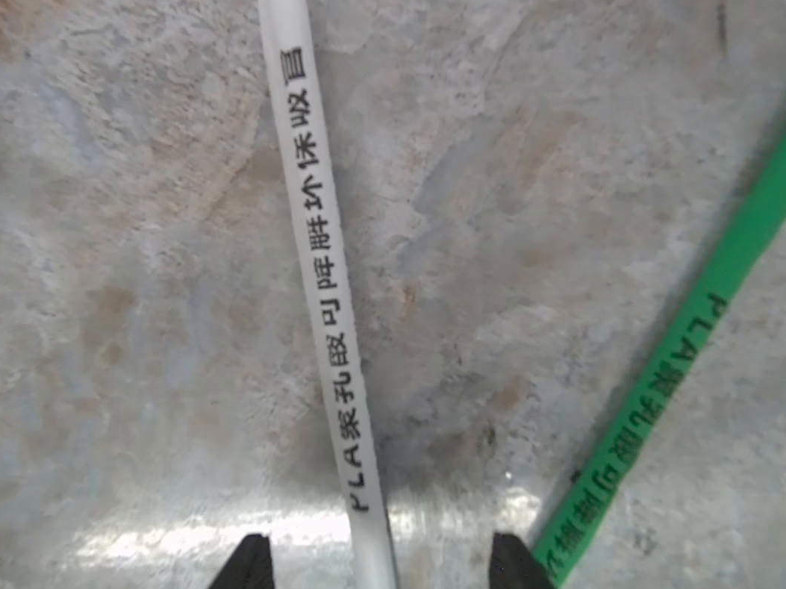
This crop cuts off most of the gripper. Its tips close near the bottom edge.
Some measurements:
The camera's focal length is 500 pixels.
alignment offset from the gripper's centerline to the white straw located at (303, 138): Left by 18 millimeters / up by 66 millimeters.
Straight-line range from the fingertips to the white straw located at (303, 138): 78 millimeters.
